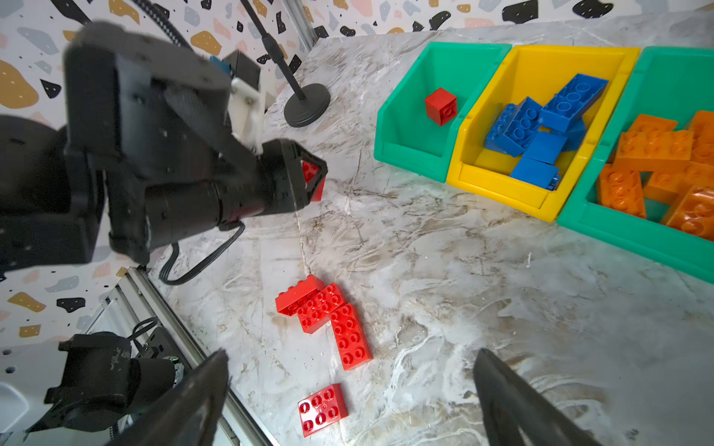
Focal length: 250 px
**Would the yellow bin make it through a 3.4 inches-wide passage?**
No.

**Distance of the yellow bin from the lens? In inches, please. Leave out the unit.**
12.4

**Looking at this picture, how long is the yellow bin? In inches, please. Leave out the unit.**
7.2

